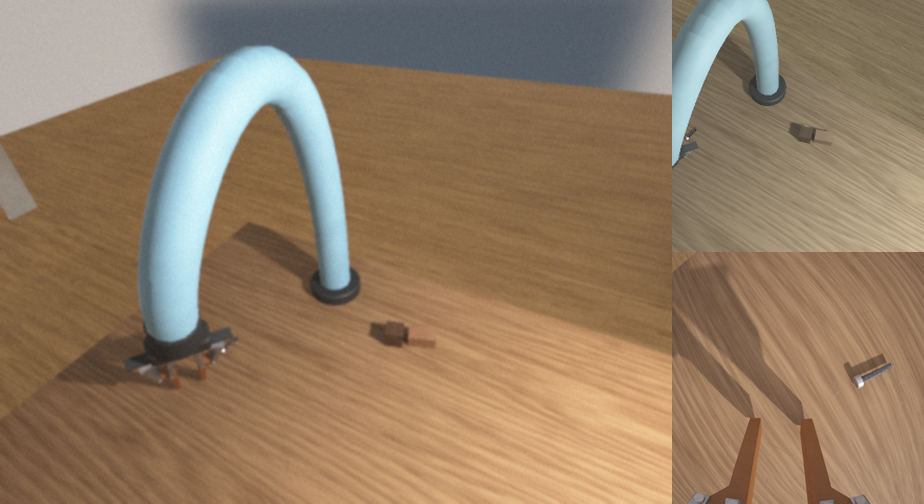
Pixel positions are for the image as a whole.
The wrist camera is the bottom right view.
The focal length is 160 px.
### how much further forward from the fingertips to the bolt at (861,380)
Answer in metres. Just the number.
0.006

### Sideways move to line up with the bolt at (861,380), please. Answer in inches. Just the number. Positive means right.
2.2

